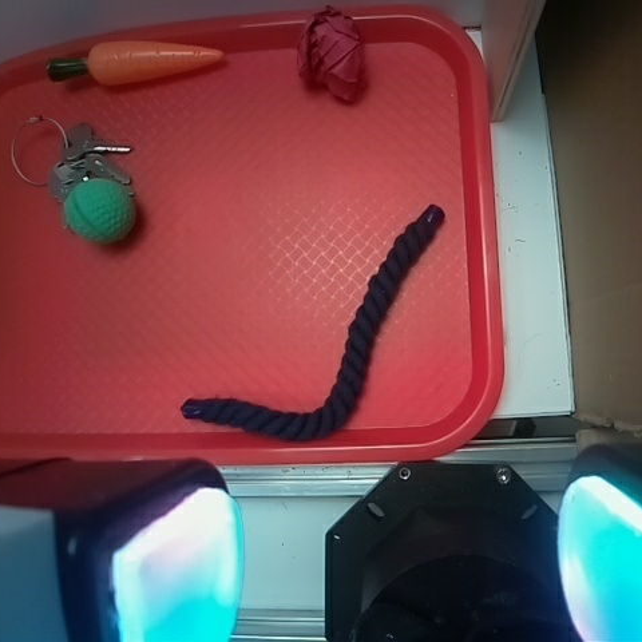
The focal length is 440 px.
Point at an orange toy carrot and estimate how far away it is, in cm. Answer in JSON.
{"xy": [141, 62], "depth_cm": 31.2}
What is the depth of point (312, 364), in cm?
30.3
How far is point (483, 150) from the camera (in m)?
0.305
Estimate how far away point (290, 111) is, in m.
0.319
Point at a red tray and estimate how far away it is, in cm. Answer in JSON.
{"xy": [478, 201], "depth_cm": 30.2}
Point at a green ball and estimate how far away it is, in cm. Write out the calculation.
Location: (99, 211)
Opposite edges: (63, 211), (134, 211)
Size in the image = 134 − 63 = 71 px
Real size ≈ 4.5 cm
Depth = focal length × real size / size in the image = 440 × 4.5 / 71 = 27.9 cm
